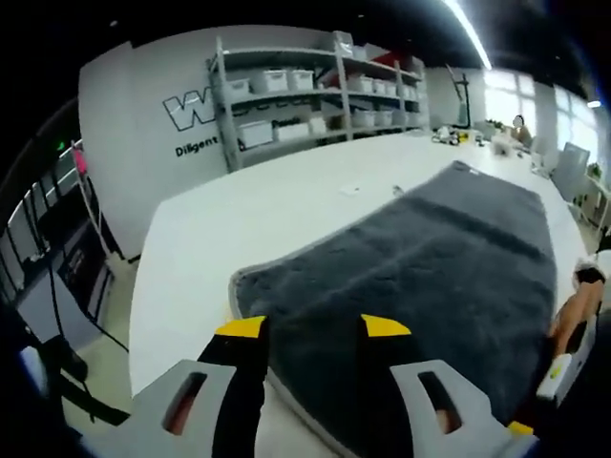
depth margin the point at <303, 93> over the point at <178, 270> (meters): 1.62
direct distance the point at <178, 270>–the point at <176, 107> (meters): 2.42
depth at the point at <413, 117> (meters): 3.66
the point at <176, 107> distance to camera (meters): 1.67
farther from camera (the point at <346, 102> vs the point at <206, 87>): point at <346, 102>
